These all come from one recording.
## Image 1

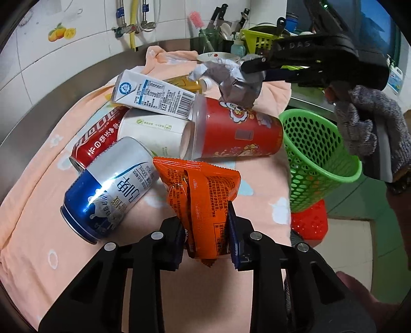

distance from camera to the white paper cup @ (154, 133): 7.0 in
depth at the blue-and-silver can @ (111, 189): 4.7 in
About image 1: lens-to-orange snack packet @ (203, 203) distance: 3.7 in
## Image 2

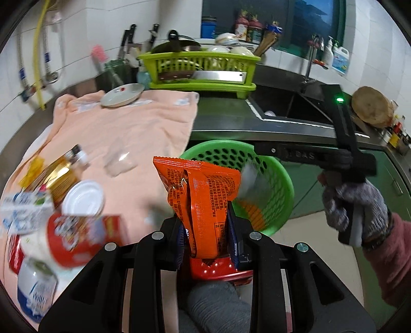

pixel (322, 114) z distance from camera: 23.0 in
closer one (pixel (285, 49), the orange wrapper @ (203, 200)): the orange wrapper @ (203, 200)
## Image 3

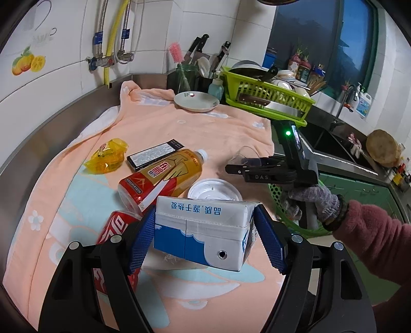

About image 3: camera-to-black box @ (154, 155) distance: 12.9 in
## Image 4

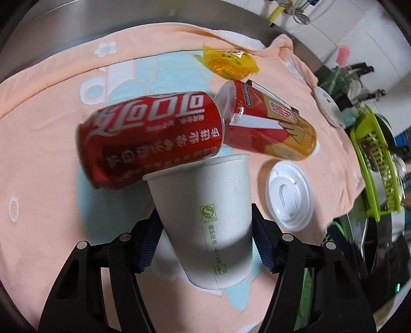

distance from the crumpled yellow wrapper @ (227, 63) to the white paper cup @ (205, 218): 9.9 in
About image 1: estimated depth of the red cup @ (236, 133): 6.6 in
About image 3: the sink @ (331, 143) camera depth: 28.0 in
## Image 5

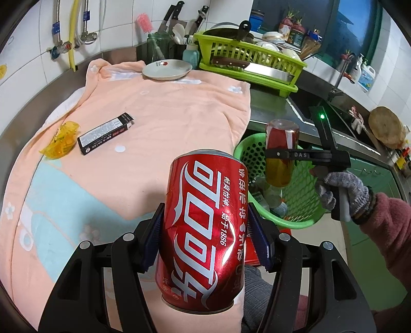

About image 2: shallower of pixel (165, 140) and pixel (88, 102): pixel (165, 140)
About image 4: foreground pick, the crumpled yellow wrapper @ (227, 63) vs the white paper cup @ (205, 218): the white paper cup
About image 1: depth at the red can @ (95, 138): 6.1 in
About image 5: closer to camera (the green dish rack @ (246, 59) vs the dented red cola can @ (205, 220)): the dented red cola can
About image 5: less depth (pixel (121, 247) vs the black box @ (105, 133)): pixel (121, 247)
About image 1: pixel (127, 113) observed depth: 7.1 in
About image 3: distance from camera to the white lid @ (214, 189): 11.7 in
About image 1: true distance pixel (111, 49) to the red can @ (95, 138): 18.8 in
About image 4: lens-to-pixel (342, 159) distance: 13.1 in
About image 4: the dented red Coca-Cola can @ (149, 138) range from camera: 3.7 in
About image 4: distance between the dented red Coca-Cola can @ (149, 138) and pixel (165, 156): 0.6 in
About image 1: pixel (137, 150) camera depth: 5.7 in
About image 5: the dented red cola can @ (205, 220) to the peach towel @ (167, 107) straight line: 13.3 in
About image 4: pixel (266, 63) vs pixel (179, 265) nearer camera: pixel (179, 265)
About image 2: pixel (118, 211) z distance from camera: 8.5 in
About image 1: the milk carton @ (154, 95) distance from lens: 6.8 in
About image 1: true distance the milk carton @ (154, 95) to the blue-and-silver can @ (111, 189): 4.8 in
